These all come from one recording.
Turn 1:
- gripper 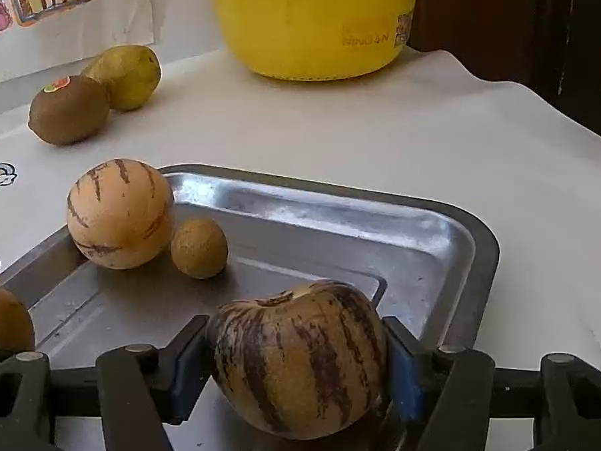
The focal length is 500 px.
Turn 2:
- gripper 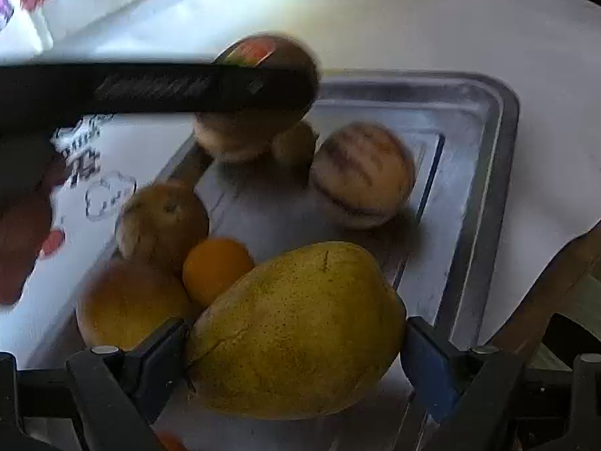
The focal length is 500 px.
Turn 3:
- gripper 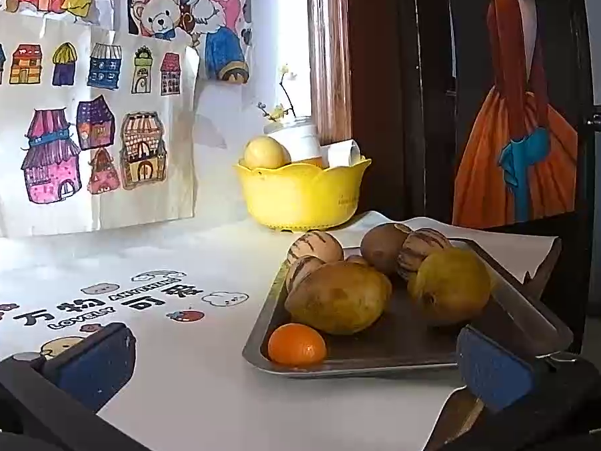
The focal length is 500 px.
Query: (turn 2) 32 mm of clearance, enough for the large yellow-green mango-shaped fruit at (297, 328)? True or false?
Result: false
